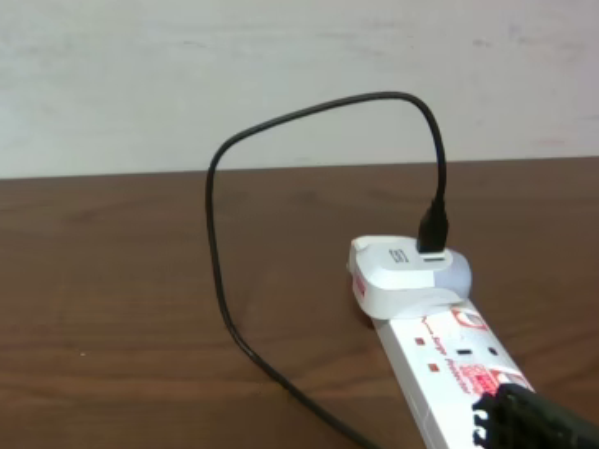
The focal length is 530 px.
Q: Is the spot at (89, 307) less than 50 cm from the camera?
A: yes
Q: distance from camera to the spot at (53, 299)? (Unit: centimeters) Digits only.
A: 38.4
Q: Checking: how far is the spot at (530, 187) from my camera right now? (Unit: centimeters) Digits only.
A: 58.5
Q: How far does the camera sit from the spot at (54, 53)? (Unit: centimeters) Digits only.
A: 52.2
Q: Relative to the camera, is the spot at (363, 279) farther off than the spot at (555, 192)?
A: no
